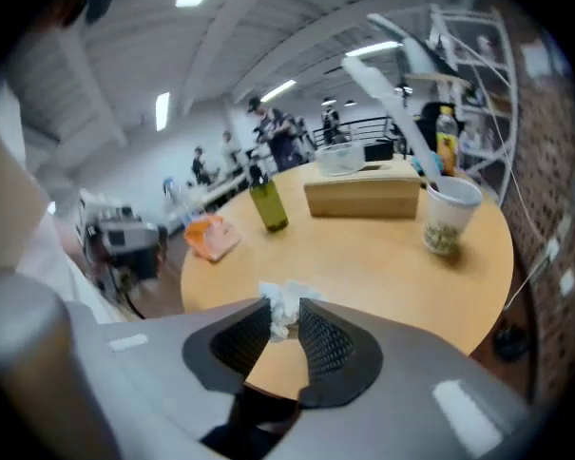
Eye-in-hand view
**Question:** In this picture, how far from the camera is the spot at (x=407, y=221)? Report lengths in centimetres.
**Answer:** 23.8 centimetres

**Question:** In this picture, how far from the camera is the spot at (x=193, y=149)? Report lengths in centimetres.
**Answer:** 299.6 centimetres

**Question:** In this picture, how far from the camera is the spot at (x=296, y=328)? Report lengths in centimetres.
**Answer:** 10.3 centimetres

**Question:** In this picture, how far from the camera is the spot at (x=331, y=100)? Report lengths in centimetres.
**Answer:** 349.4 centimetres

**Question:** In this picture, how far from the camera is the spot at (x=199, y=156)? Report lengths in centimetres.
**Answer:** 291.6 centimetres

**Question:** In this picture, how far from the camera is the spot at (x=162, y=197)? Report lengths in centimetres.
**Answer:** 276.6 centimetres

